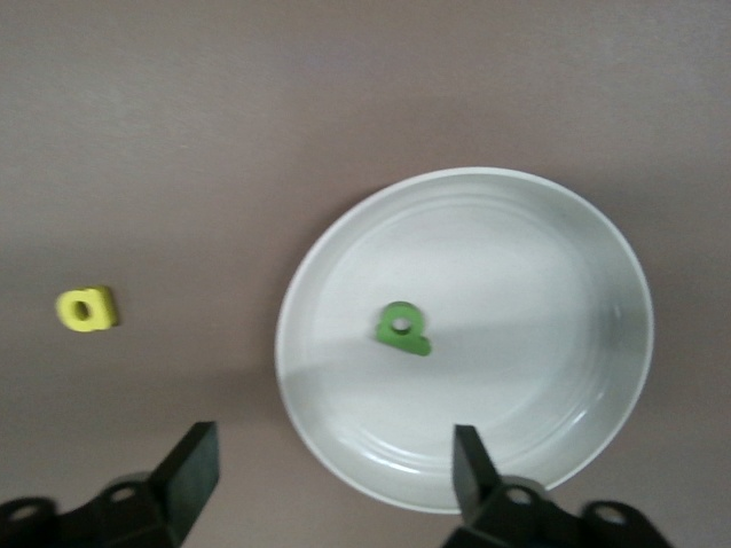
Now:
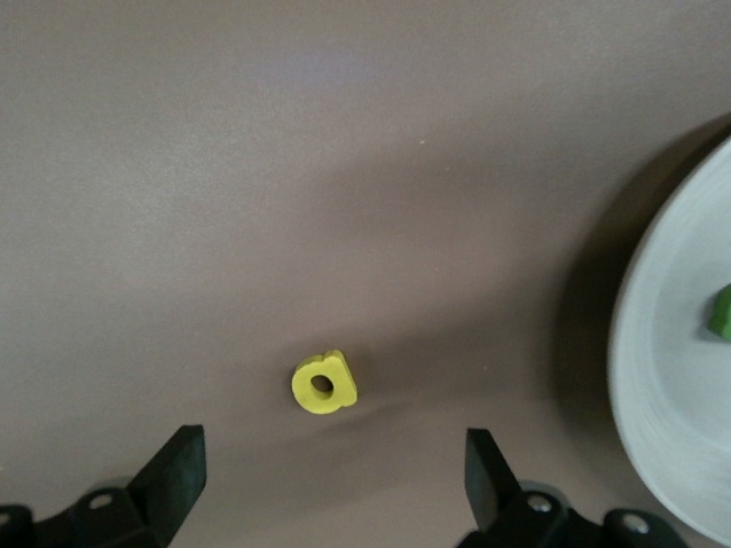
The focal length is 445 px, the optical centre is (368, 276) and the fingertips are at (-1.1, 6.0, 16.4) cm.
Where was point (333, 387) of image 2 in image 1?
[90, 313]
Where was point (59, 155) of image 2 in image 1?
out of view
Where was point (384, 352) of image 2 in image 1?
[139, 294]
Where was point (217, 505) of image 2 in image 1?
out of view
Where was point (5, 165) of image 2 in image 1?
out of view
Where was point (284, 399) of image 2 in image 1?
[52, 314]
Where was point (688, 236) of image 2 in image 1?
[367, 261]
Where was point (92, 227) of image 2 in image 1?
out of view
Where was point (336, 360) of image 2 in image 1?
[96, 293]
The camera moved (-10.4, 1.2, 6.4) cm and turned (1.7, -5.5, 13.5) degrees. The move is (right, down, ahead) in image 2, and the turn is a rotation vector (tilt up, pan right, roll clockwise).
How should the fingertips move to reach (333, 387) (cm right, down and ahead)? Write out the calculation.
Same point in image 1: (90, 313)
Lens distortion: small
Without the rotation = (90, 313) rotated by (-1.7, 5.5, -13.5) degrees = (161, 380)
Disparity in x = 161 - 333 = -172 px
Pixels from centre = 161 - 368 = -207 px
Depth = (focal length * move right - pixels from centre * move ahead) / disparity = (445 * (-10.4) - (-207) * 6.4) / (-172) = (-4628 - (-1324.8)) / (-172) = -3303.2 / (-172) = 19.2 cm
Right of the camera = (x - centre x) * depth / focal length = (333 - 368) * 19.2 / 445 = -1.5 cm
Down from the camera = (y - centre y) * depth / focal length = (387 - 276) * 19.2 / 445 = 4.8 cm
From the fingertips = (right, down, depth) - fingertips = (-1.5, 4.8, 19.2) - (-1.1, 6.0, 16.4) = (-0.4, -1.2, 2.8) cm
Between the fingers? no
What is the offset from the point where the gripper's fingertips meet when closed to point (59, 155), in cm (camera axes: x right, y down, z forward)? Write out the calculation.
Same point in image 1: out of view, so can't triangulate
Estimated depth: about 17.4 cm
Right of the camera: about -12.3 cm
Down from the camera: about -4.8 cm
From the fingertips = (right, down, depth) - fingertips = (-12.3, -4.8, 17.4) - (-1.1, 6.0, 16.4) = (-11.2, -10.8, 1.0) cm
Between the fingers? no
